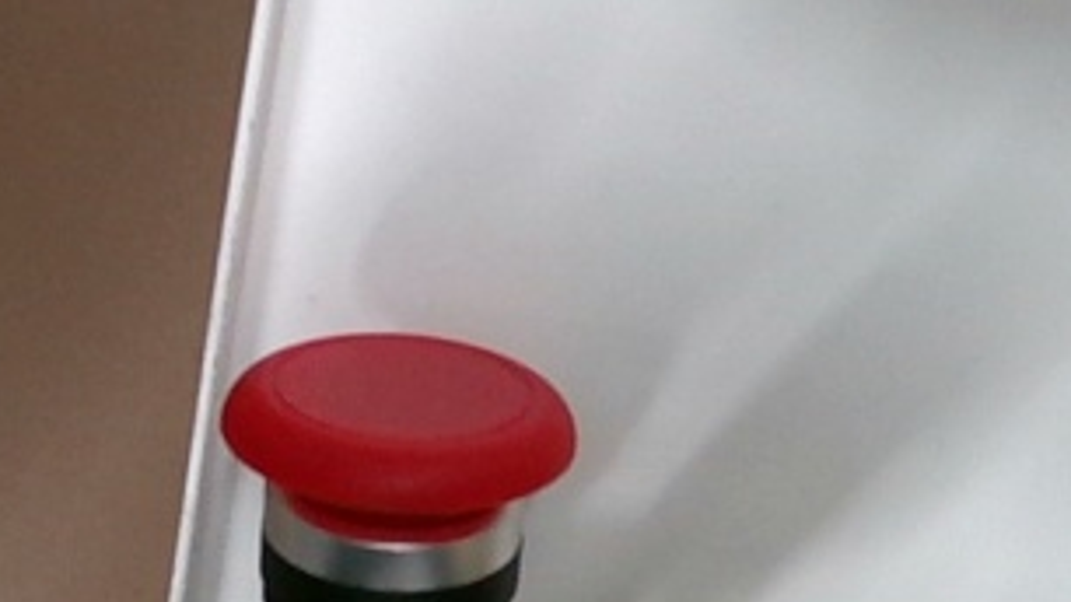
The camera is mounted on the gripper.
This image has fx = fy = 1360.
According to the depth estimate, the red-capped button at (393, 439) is 136 millimetres from the camera.
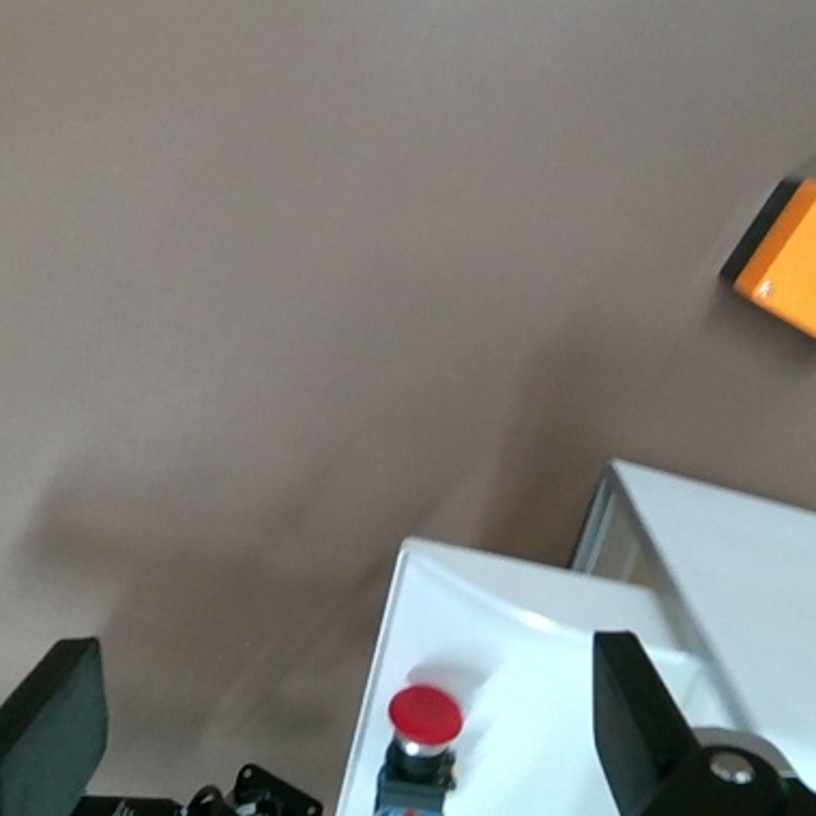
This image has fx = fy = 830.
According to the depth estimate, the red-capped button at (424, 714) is 404 millimetres from the camera.
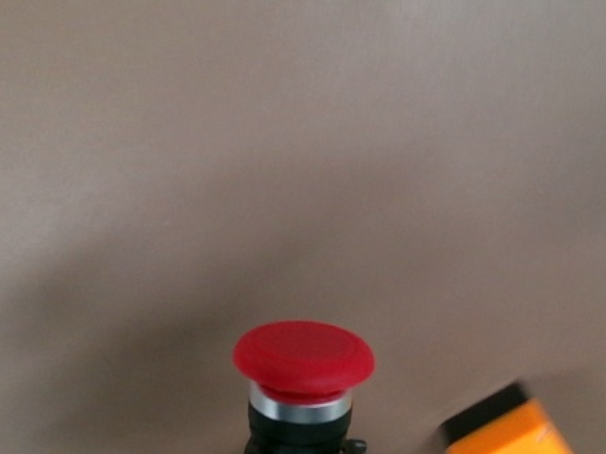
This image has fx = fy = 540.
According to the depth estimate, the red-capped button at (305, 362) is 131 millimetres from the camera.
